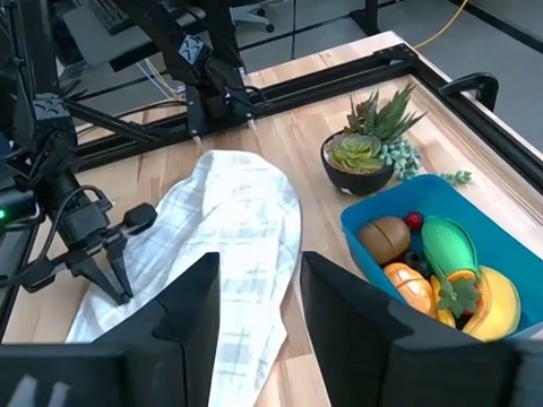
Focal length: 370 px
- A hand reaching in from which edge of the photo is less likely to knock the yellow banana, right or left?
A: left B: right
- A: left
- To spot the yellow banana near the beginning of an edge-to-edge sweep of the photo, should the sweep begin at the left or right edge?
A: left B: right
- B: right
